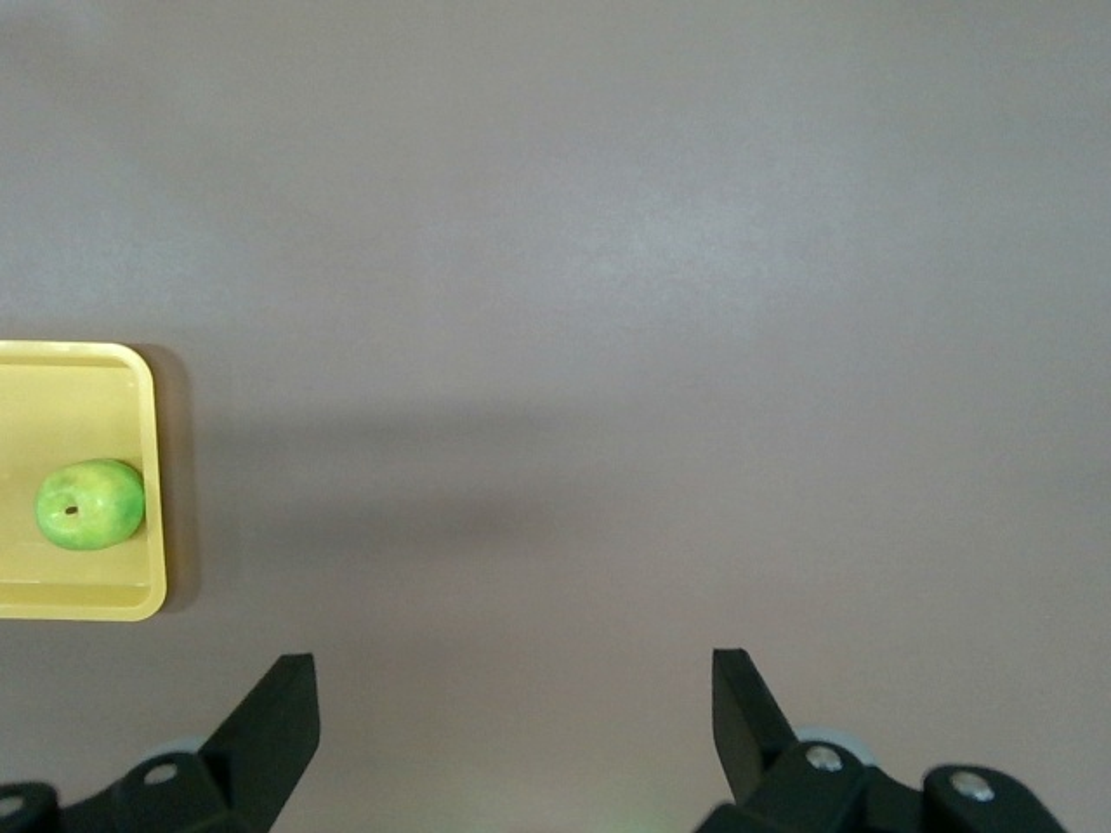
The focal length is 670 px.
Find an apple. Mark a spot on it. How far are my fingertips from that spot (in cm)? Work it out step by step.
Where the fingertips would meet: pixel (515, 663), depth ≈ 16.4 cm
Apple: pixel (91, 507), depth ≈ 57.6 cm
Forward = object depth - fingertip depth = 57.6 - 16.4 = 41.2 cm
Right of the fingertips ≈ -39.5 cm
Down from the fingertips ≈ 1.7 cm
Straight-line distance = √(forward² + right² + down²) = √(41.2² + (-39.5)² + 1.7²) = 57.1 cm
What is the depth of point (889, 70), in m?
0.573
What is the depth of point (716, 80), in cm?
57.8
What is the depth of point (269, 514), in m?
0.647
